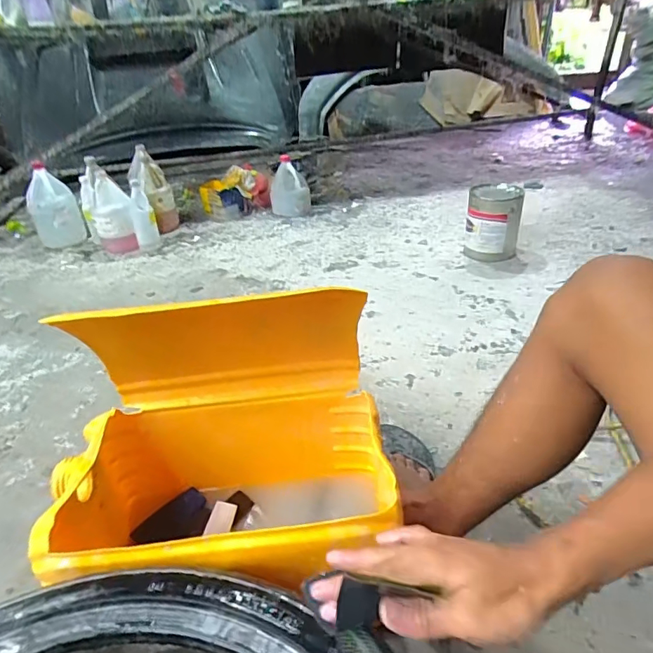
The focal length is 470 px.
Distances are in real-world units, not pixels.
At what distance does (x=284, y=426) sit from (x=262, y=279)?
2.706 ft

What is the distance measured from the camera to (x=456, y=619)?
30.4 centimetres

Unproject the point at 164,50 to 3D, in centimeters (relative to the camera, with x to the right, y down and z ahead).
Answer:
(-79.1, -135.1, 227.6)

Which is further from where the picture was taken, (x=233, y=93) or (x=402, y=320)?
(x=233, y=93)

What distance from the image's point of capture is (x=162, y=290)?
1467mm

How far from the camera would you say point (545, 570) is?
314 millimetres

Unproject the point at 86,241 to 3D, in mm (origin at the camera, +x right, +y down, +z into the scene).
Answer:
(-926, -327, 1798)

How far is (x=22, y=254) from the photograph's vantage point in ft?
5.81

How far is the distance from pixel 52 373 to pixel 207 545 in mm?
871

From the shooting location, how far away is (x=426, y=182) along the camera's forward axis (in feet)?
7.10

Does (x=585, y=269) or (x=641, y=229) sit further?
(x=641, y=229)

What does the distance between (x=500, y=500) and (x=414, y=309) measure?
747 mm

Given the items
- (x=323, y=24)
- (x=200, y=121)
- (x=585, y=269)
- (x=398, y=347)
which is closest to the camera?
(x=585, y=269)

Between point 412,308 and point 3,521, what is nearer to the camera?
point 3,521

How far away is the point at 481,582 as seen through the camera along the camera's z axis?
12.29 inches

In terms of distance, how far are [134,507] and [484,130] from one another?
2.59 metres

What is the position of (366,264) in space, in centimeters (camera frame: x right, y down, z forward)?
(13.1, -20.2, 151.0)

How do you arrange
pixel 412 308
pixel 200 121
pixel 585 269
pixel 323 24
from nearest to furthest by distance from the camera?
pixel 585 269 < pixel 412 308 < pixel 323 24 < pixel 200 121

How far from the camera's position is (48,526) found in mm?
486

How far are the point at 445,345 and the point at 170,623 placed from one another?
861 millimetres

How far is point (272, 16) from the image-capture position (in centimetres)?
167.6

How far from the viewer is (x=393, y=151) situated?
249.4 centimetres

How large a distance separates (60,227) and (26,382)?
0.83m
